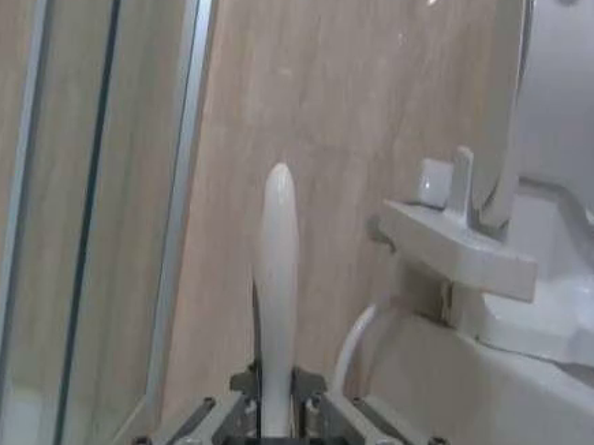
- closest to cam between the surface at (383, 376) and the surface at (374, 105)?
- The surface at (383, 376).
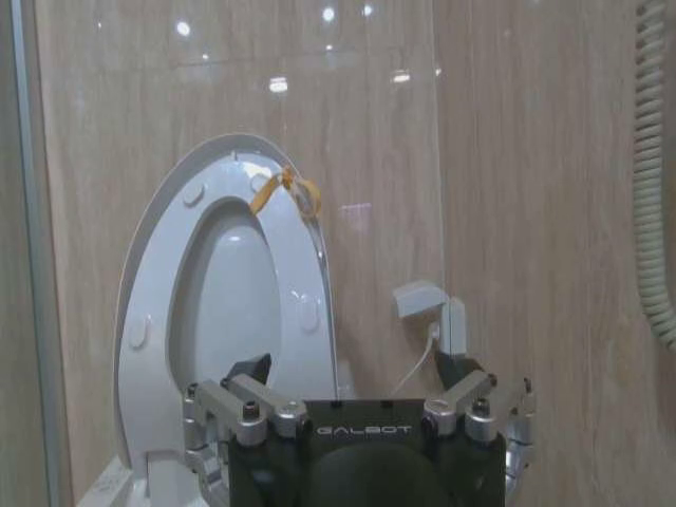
- closest to cam between the surface at (50, 297) and the lid at (227, 169)?
- The lid at (227, 169).
